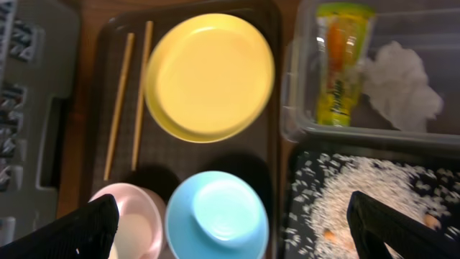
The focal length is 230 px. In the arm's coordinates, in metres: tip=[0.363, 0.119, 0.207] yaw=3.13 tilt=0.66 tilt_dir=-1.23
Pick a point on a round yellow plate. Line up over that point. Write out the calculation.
Round yellow plate: pixel (208, 85)
Where the gripper would land: (271, 186)
Offset right in the image ≈ -0.085 m
Offset up in the image ≈ 0.138 m
Image right, in the arm's axes = (cos(yaw), sin(yaw)) = (cos(3.13), sin(3.13)) = (-1.000, 0.012)
Image up, in the arm's axes = (-sin(yaw), cos(yaw)) = (-0.012, -1.000)
Move = offset right · image right + offset up · image up = -0.085 · (-1.000, 0.012) + 0.138 · (-0.012, -1.000) = (0.083, -0.139) m
Target = tip + move = (0.363, 0.119) + (0.083, -0.139) = (0.446, -0.020) m
Length of the move = √(0.083² + (-0.139)²) = 0.162 m
Lined up already (within 0.02 m)? 0.162 ≥ 0.02, so no
